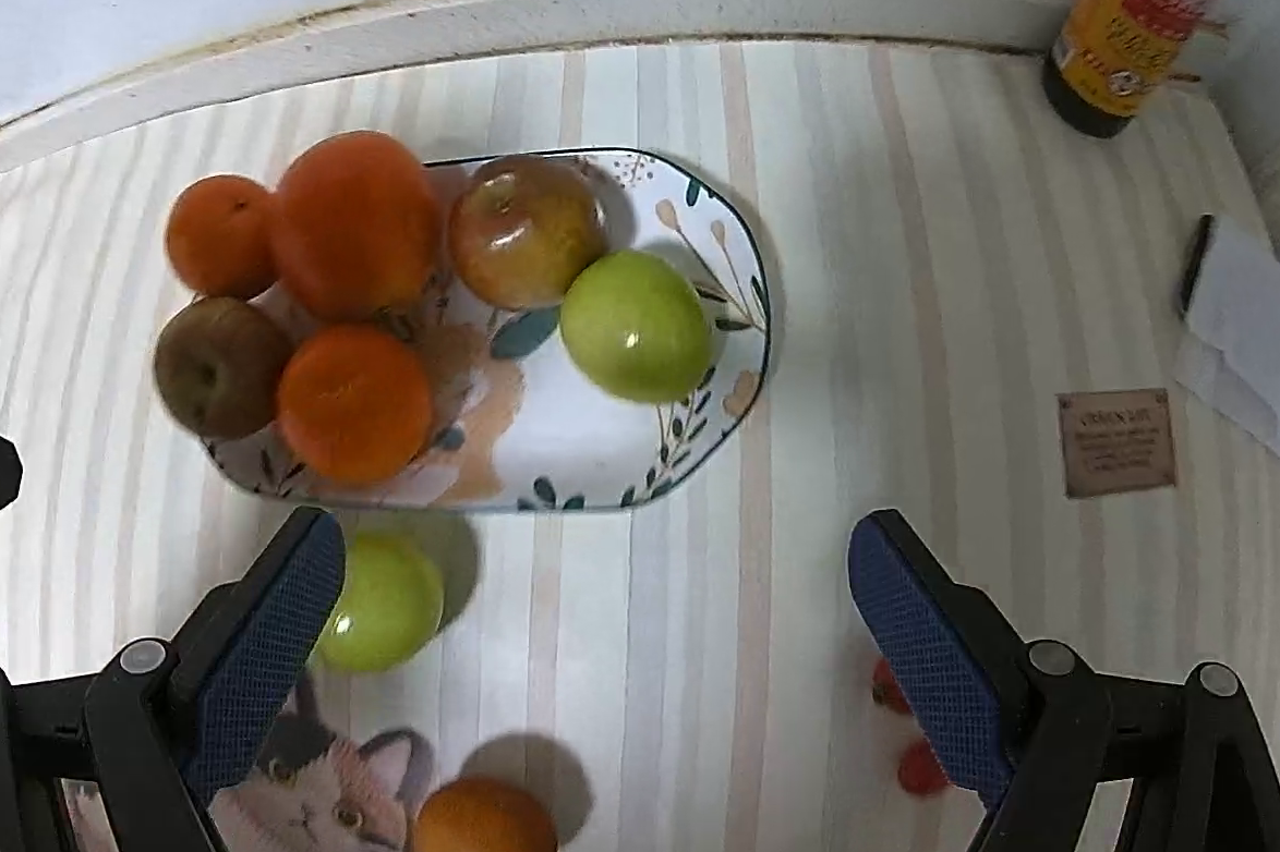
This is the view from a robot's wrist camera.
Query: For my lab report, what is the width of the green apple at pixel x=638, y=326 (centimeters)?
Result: 5.9 cm.
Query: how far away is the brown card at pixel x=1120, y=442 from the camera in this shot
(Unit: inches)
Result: 9.6 in.
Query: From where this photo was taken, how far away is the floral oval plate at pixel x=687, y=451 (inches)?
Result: 9.9 in.
